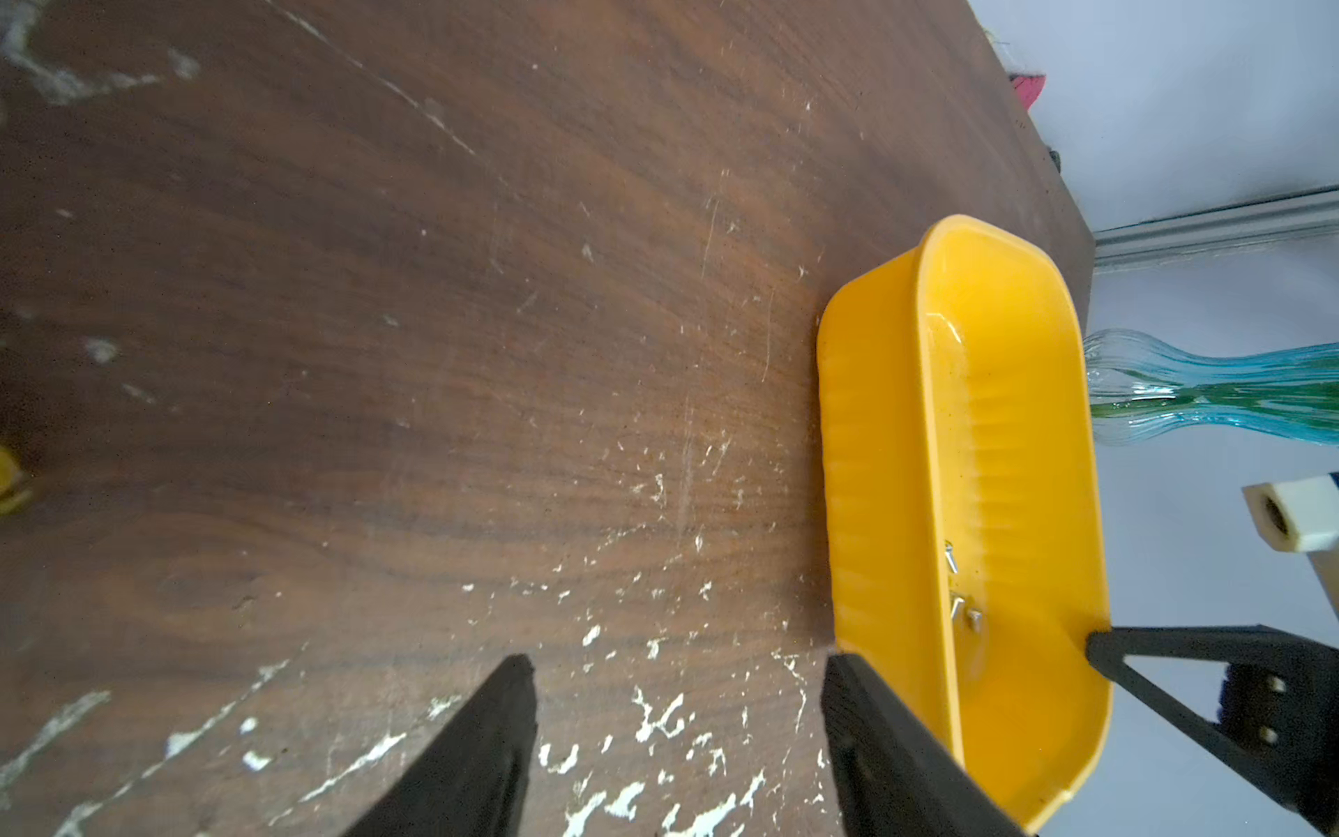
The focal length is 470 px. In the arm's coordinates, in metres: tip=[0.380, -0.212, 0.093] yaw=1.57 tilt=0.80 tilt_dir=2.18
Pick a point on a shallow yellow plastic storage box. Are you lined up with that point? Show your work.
Shallow yellow plastic storage box: pixel (950, 344)
Where the gripper would land if lowered straight down: (522, 567)
Error right in the image ≈ 0.290 m
Error up in the image ≈ 0.083 m
Image right, in the arm's axes = (cos(yaw), sin(yaw)) = (cos(1.57), sin(1.57)) = (0.001, 1.000)
Image up, in the arm's axes = (-sin(yaw), cos(yaw)) = (-1.000, 0.001)
Move = error right × image right + error up × image up = 0.290 × (0.001, 1.000) + 0.083 × (-1.000, 0.001) = (-0.083, 0.290) m
Target = tip + move = (0.380, -0.212) + (-0.083, 0.290) = (0.297, 0.078) m
Length of the move = √((-0.083)² + 0.290²) = 0.302 m
Lined up (within 0.02 m)? 0.302 ≥ 0.02, so no
